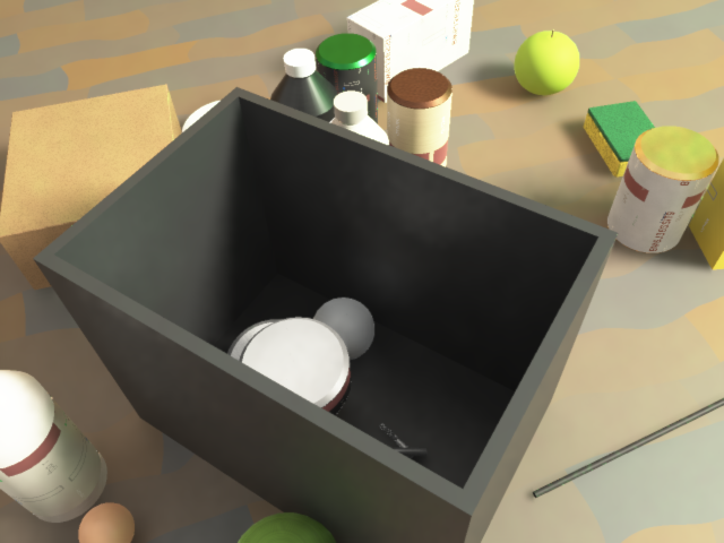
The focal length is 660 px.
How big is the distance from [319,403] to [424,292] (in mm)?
135

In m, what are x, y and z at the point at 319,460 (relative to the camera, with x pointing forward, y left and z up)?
(0.371, 0.024, -0.107)

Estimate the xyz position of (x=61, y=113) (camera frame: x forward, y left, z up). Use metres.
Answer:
(0.720, 0.329, 0.173)

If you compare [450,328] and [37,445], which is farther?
[450,328]

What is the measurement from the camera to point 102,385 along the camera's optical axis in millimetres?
601

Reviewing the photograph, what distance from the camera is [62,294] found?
1.404 feet

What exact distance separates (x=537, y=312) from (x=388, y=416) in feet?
0.542

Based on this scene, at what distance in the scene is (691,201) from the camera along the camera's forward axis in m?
0.613

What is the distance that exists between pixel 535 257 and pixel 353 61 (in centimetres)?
34.9

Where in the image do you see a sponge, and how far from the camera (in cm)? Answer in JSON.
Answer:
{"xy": [617, 131], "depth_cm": 74.7}

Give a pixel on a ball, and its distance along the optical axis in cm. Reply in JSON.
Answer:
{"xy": [106, 525], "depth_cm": 48.3}

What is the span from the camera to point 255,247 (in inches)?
24.09

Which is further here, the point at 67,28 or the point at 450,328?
the point at 67,28

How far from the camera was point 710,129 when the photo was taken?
787 millimetres

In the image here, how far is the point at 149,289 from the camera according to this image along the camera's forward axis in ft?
1.651

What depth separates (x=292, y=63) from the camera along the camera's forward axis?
0.638m

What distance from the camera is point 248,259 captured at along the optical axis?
24.03 inches

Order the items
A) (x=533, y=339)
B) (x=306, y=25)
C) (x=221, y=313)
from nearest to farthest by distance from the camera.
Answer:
(x=533, y=339), (x=221, y=313), (x=306, y=25)

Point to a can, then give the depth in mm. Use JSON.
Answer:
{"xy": [303, 360], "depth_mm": 495}

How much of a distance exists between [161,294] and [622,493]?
398mm
